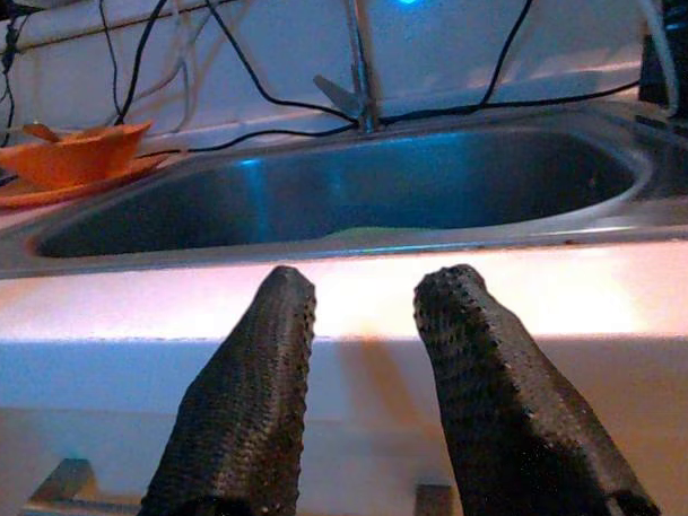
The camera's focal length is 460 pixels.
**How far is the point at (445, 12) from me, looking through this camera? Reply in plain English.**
Seen from the camera, the point at (445, 12) lies at a depth of 55.0 cm.

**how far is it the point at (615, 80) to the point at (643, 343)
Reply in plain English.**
The 3D distance between the point at (615, 80) and the point at (643, 343) comes to 52.9 cm.

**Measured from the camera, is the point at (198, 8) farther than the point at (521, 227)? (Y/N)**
Y

